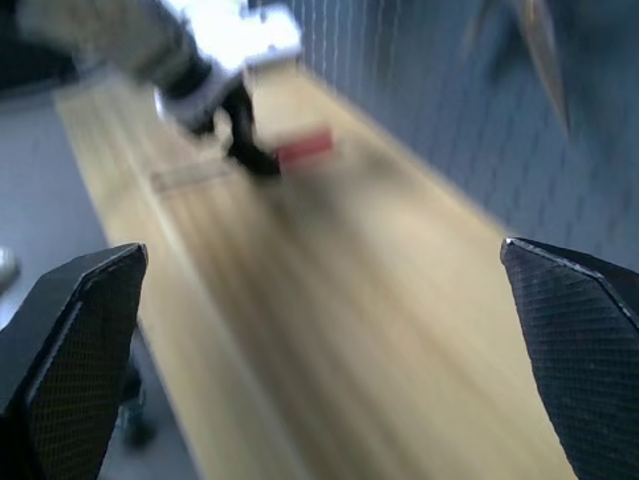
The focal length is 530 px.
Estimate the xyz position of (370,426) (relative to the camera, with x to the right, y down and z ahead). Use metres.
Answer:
(0.030, 0.110, 0.315)

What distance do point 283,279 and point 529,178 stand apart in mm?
202

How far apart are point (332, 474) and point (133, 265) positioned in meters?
0.240

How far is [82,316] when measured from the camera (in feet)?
0.229

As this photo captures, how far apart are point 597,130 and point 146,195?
356 millimetres

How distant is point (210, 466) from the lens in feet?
0.963

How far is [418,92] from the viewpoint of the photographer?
1.567 feet

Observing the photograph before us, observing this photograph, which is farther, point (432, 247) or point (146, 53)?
point (432, 247)

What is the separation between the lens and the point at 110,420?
8.1 centimetres

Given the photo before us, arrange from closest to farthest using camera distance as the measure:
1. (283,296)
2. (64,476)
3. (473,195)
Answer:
(64,476)
(283,296)
(473,195)

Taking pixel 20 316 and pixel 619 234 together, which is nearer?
pixel 20 316

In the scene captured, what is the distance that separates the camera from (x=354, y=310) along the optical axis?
14.85 inches

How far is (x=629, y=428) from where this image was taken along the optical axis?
0.234 feet

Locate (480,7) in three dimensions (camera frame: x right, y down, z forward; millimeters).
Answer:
(114, -165, 373)

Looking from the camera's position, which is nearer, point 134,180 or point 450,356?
point 450,356

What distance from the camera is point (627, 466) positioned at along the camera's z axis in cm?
7.2

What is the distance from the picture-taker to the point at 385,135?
541 mm

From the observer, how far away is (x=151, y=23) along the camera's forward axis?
1.082 feet

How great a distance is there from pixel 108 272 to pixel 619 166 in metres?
0.343

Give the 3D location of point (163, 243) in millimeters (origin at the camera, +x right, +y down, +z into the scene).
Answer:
(-128, 3, 421)

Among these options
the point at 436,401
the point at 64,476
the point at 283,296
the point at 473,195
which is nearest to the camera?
the point at 64,476

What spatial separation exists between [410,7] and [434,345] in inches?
10.92

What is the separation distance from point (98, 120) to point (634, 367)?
0.585m
